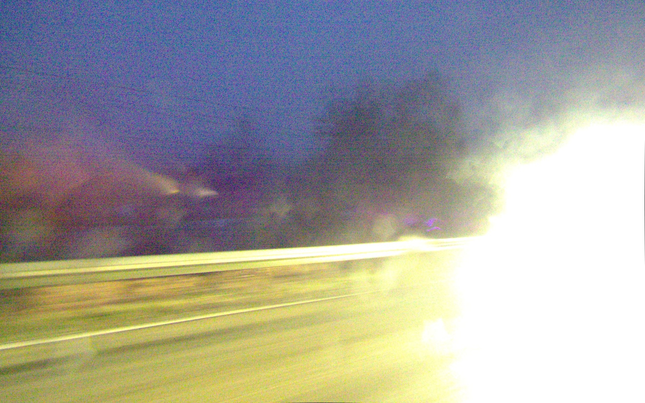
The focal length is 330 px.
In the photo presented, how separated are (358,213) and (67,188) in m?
23.4

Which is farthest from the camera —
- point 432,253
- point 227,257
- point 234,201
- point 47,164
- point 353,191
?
point 353,191

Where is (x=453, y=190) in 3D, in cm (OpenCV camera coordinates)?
(1296, -134, 3338)

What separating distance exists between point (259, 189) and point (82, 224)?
34.1ft

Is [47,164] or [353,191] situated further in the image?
[353,191]

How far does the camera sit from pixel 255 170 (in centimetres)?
2624

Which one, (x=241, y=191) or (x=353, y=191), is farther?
(x=353, y=191)

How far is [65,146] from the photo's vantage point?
18.3 m

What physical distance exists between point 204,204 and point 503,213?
21621 millimetres

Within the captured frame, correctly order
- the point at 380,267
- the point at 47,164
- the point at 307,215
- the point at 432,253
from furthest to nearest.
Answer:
the point at 307,215 > the point at 47,164 > the point at 432,253 > the point at 380,267

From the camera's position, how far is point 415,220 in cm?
3786

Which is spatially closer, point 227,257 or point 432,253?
point 227,257

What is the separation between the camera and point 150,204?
74.0 feet

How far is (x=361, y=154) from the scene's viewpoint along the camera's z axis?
29.1 m

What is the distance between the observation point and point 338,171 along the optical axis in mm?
30401

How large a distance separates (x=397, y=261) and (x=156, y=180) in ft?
64.9

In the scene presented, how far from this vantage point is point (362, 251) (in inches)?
274

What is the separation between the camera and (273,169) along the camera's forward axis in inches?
968

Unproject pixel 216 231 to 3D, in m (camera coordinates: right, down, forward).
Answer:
(-7.93, 1.95, 24.24)

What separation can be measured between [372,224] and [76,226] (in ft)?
71.5

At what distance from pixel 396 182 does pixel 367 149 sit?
23.5ft

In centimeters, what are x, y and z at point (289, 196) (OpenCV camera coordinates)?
(-263, -55, 2478)

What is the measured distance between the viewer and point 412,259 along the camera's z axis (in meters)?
8.48
